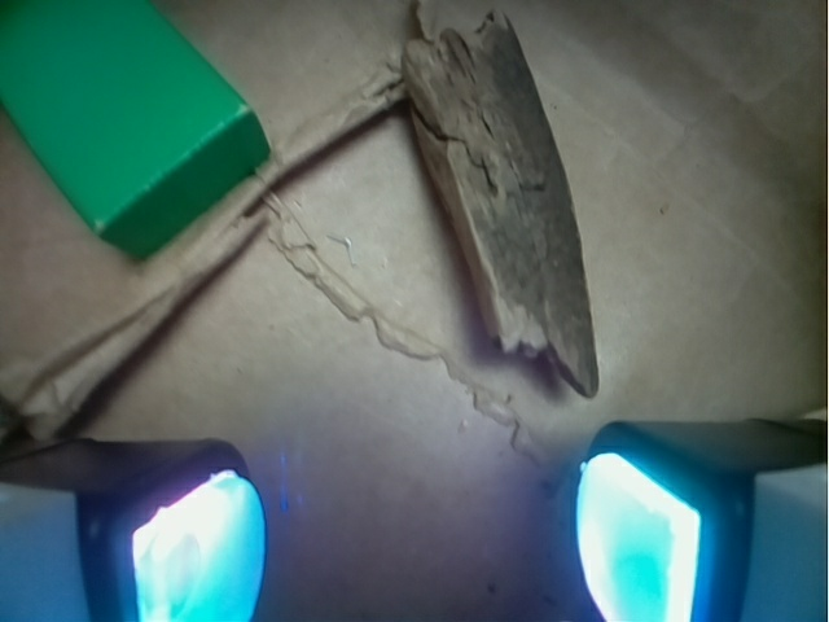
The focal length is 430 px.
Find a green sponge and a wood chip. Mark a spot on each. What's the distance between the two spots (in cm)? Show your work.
Green sponge: pixel (124, 117), depth ≈ 6.1 cm
Wood chip: pixel (513, 196), depth ≈ 7.1 cm
Offset across the image ≈ 6.2 cm
Depth offset = 7.1 - 6.1 = 1.0 cm
Total distance = √(offset across the image² + depth offset²) = √(6.2² + 1.0²) = 6.3 cm
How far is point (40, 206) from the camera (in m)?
0.07
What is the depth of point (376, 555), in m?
0.08
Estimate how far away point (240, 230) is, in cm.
7.5
